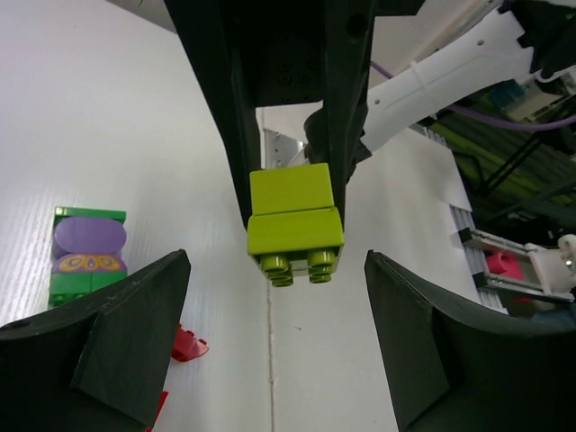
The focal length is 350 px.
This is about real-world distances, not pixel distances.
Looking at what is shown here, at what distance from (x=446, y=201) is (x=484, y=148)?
3.17 metres

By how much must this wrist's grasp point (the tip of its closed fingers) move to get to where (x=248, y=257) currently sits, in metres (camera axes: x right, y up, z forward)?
(-0.050, -0.036, 0.319)

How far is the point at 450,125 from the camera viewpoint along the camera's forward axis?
130.59 inches

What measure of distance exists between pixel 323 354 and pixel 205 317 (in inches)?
6.49

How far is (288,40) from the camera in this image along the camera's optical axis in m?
0.16

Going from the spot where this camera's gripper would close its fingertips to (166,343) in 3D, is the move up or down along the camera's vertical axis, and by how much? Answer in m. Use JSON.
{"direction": "down", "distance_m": 0.027}

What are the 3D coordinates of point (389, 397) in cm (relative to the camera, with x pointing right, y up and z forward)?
(13.6, -25.1, 48.6)

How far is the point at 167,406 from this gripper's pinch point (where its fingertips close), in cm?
27.8

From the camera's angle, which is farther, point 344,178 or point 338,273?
point 338,273

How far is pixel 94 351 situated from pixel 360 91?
0.433 feet

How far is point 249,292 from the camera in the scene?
1.465 ft

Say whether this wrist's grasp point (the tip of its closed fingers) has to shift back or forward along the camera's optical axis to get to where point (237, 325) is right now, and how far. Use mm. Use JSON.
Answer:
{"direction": "forward", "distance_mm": 268}

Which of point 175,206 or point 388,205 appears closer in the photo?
point 175,206

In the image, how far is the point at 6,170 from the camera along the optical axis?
354 millimetres

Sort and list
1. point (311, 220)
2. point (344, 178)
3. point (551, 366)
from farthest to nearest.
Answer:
point (344, 178)
point (311, 220)
point (551, 366)

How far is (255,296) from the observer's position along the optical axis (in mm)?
447

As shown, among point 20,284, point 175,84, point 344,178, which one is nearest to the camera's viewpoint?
point 344,178

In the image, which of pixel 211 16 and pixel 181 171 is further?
pixel 181 171

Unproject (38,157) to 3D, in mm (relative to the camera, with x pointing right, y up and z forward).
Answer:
(-273, 64, 376)

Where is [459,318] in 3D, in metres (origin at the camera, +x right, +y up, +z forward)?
(0.037, -0.022, 0.076)

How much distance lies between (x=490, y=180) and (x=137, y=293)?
3373 millimetres

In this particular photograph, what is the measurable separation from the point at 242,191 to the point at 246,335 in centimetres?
30.9

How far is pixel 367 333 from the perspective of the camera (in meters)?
0.52

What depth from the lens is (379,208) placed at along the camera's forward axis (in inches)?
26.48

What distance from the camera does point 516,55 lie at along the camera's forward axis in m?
0.35

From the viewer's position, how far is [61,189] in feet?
1.23

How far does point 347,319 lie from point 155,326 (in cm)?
42.7
